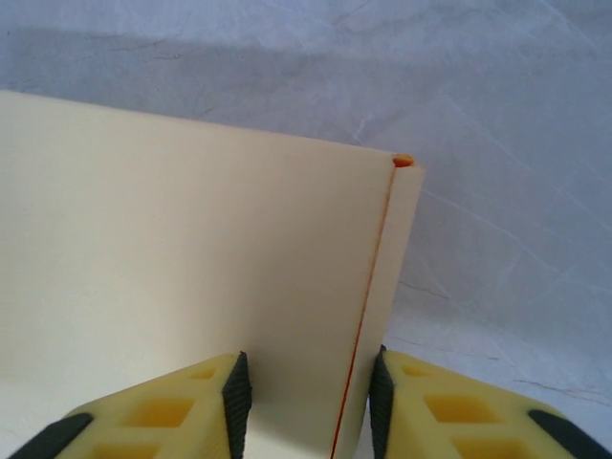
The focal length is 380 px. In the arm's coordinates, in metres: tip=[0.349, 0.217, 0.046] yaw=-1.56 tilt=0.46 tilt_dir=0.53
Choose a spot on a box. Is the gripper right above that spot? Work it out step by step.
Box: pixel (192, 249)
Going straight down, the gripper lands at: (308, 370)
Gap right in the image ≈ -0.031 m
Gap up in the image ≈ 0.030 m
Image right, in the arm's axes = (cos(yaw), sin(yaw)) = (cos(-1.56), sin(-1.56)) = (0.011, -1.000)
Image up, in the arm's axes = (-sin(yaw), cos(yaw)) = (1.000, 0.011)
Move = gap right * image right + gap up * image up = -0.031 * (0.011, -1.000) + 0.030 * (1.000, 0.011) = (0.030, 0.031) m
New position = tip + move = (0.349, 0.217) + (0.030, 0.031) = (0.379, 0.248) m
Length of the move = sqrt(0.030^2 + 0.031^2) = 0.043 m
Lined up (within 0.02 m)? 0.043 >= 0.02, so no
